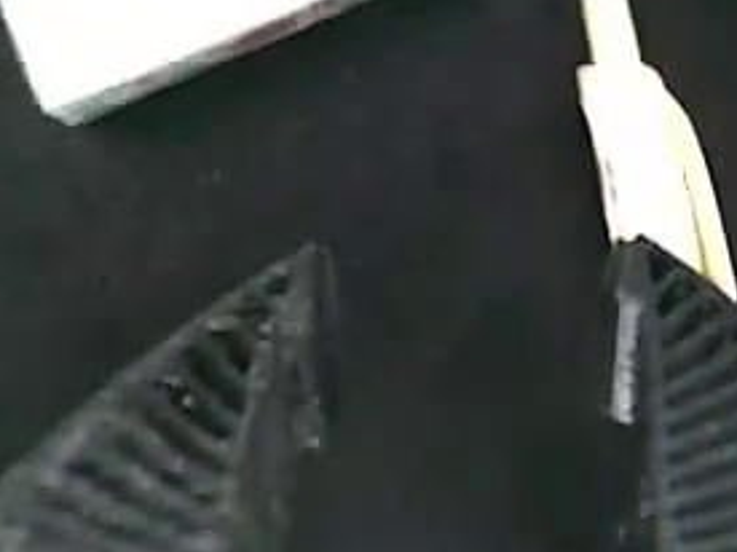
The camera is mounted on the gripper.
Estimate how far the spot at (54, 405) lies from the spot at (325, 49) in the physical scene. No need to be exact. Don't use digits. six centimetres
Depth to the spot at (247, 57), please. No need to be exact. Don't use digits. sixteen centimetres
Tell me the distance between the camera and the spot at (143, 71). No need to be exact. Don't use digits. fifteen centimetres
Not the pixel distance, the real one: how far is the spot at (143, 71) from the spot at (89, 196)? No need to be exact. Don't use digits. two centimetres
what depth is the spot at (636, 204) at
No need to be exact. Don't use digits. sixteen centimetres
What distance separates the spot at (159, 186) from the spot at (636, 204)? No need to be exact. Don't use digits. six centimetres
